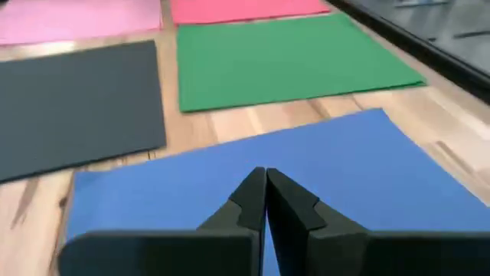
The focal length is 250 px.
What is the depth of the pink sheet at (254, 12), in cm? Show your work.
Physical size ≈ 30.1 cm
Edge pixels: (171, 12), (321, 12)
Size in the image = 321 − 171 = 150 px
Depth = focal length × physical size / size in the image = 250 × 30.1 / 150 = 50.2 cm
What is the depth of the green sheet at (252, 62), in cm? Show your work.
Physical size ≈ 31.1 cm
Edge pixels: (178, 68), (390, 53)
Size in the image = √((390 − 178)² + (68 − 53)²) = 213 px
Depth = focal length × physical size / size in the image = 250 × 31.1 / 213 = 36.5 cm
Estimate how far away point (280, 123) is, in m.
0.259
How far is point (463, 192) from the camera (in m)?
0.196
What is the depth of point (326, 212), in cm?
6.6
